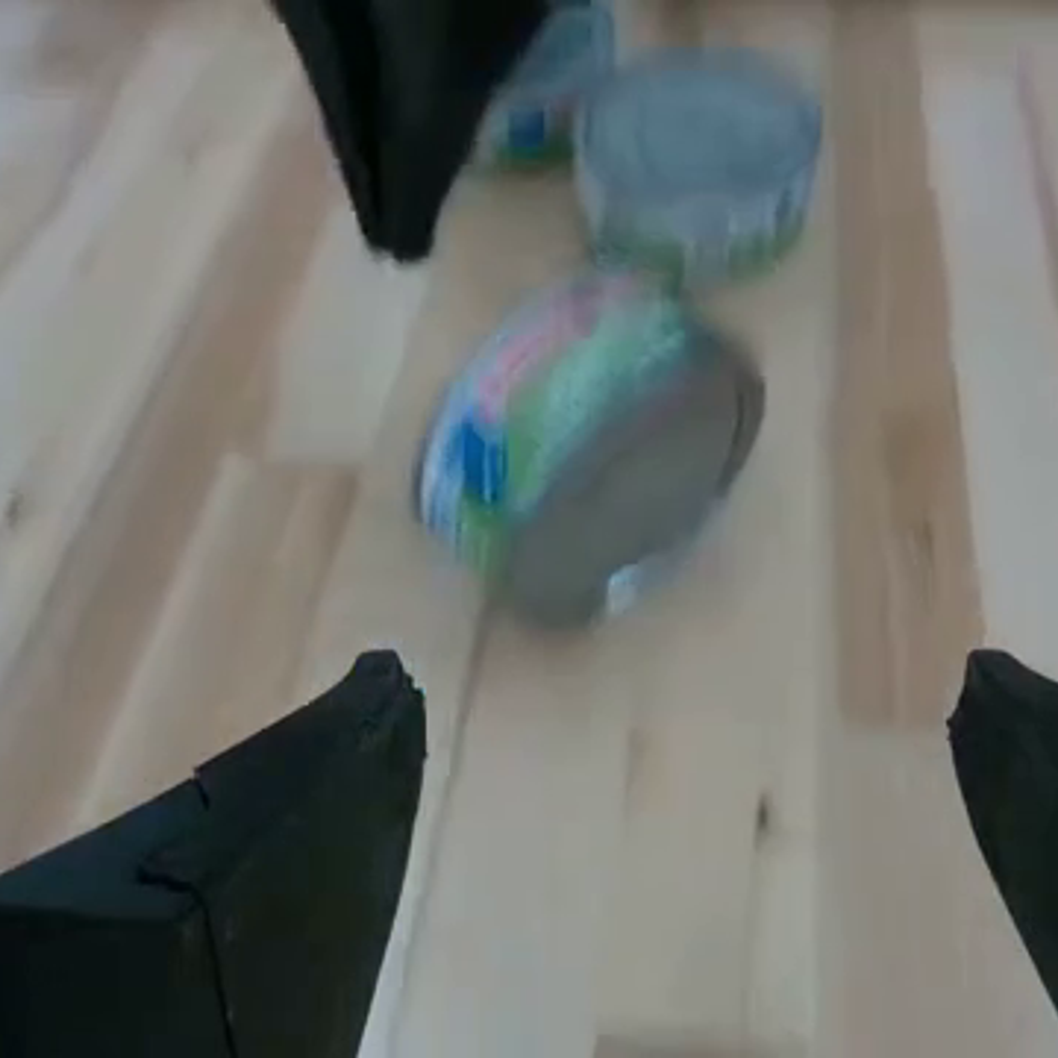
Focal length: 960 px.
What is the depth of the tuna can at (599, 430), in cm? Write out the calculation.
Real size ≈ 7.4 cm
Edges: (482, 570), (693, 318)
Size in the image = √((693 - 482)² + (570 - 318)²) = 329 px
Depth = focal length · real size / size in the image = 960 · 7.4 / 329 = 21.6 cm
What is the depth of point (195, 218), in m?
0.36
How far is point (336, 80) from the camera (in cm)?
22.2
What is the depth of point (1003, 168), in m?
0.36
